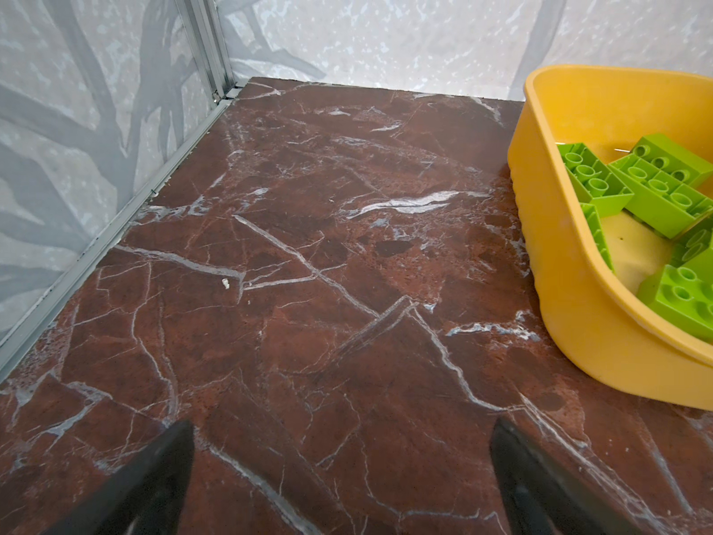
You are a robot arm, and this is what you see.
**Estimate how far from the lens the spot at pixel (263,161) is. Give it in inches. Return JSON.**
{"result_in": 11.1}

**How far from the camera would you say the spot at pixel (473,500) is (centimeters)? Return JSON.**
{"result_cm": 14.1}

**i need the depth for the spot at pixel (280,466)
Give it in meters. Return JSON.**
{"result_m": 0.145}

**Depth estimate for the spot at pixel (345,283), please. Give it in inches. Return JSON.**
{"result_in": 8.1}

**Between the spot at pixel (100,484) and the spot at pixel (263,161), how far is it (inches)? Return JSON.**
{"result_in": 9.5}

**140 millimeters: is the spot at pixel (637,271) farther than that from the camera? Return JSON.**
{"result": true}

